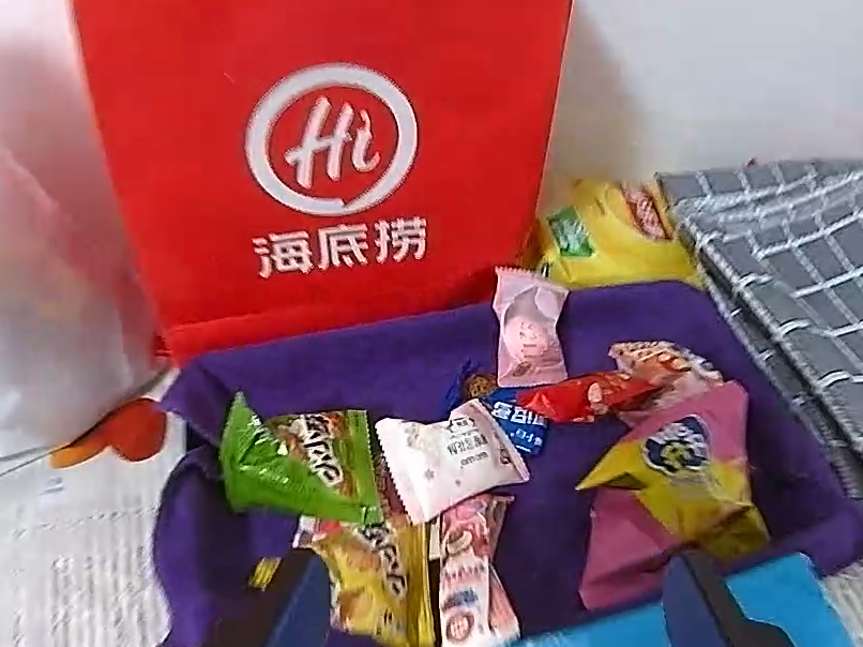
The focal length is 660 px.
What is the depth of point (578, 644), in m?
0.239
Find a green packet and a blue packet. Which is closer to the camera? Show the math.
Green packet: at (308, 463), depth ≈ 30.1 cm
Blue packet: at (523, 429), depth ≈ 36.6 cm
Compare the depths: 30.1 < 36.6
Closer to the camera: green packet
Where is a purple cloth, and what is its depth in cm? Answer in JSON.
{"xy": [392, 366], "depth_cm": 39.4}
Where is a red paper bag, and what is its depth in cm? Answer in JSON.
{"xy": [327, 80], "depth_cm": 27.2}
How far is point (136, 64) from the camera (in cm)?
23.0
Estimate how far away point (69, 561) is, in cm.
29.4
